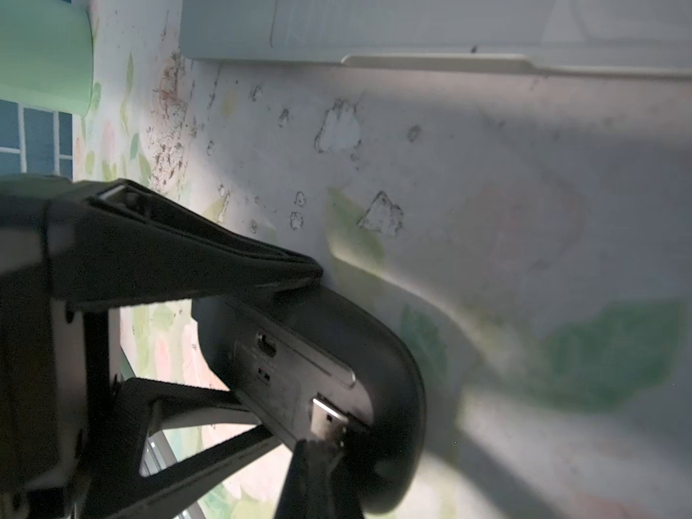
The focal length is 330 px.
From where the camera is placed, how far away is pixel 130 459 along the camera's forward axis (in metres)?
0.103

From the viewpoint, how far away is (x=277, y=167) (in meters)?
0.144

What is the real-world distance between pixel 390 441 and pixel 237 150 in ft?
0.455

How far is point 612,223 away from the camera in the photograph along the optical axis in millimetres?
77

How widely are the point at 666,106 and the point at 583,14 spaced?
0.025 meters

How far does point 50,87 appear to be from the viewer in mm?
309

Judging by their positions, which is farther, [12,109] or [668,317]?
[12,109]

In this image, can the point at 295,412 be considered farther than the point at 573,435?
Yes

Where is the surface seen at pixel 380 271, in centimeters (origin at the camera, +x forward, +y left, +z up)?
(11.4, -1.1, -0.4)

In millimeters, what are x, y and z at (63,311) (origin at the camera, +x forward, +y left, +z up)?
(71, 68, -11)

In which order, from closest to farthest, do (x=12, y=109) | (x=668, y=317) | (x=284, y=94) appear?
(x=668, y=317)
(x=284, y=94)
(x=12, y=109)

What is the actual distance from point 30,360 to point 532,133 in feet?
0.411

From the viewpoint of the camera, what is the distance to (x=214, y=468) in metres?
0.110

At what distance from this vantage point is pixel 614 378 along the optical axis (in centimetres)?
7.9

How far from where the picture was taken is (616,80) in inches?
2.96

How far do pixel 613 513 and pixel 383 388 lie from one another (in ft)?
0.179

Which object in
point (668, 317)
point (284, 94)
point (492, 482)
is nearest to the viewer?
point (668, 317)

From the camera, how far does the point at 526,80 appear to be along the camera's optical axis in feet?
0.279

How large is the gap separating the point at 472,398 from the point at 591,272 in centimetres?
4.3

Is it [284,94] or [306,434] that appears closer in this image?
[306,434]

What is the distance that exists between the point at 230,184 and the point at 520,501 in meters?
0.163

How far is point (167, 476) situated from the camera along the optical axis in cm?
10.1

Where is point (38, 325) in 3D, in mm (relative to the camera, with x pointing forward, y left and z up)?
(64, 67, -13)
